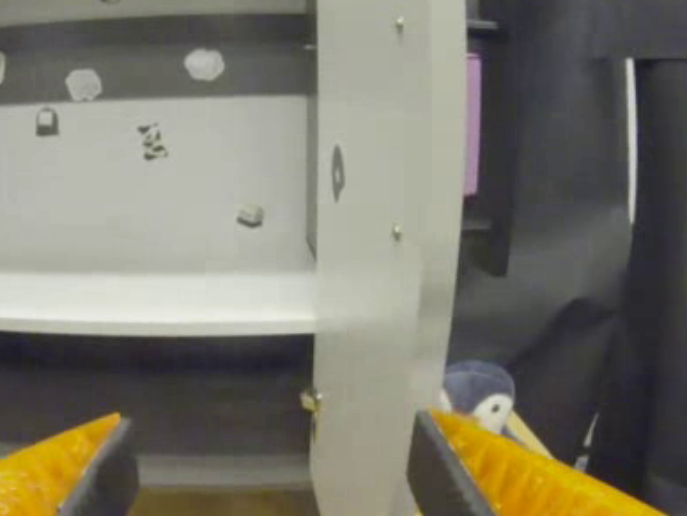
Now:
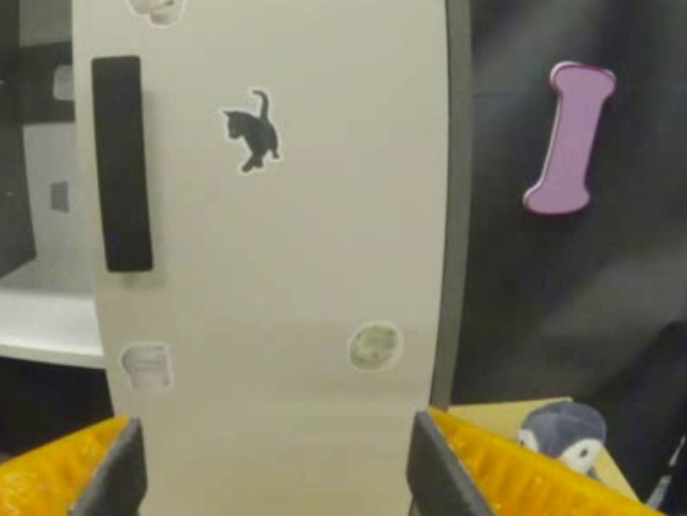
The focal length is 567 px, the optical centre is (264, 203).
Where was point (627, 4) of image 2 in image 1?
[528, 0]
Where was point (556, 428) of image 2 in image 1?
[467, 384]
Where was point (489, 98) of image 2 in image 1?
hidden
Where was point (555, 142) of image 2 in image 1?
hidden
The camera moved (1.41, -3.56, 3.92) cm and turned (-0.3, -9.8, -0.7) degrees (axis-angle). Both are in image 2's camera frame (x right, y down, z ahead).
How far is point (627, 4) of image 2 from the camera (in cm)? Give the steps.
Same point in image 1: (528, 0)
Lens distortion: too large to triangulate
Estimated depth ≈ 77.8 cm
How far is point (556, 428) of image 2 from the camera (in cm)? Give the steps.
Same point in image 1: (467, 384)
Lens distortion: too large to triangulate
Estimated depth ≈ 50.1 cm
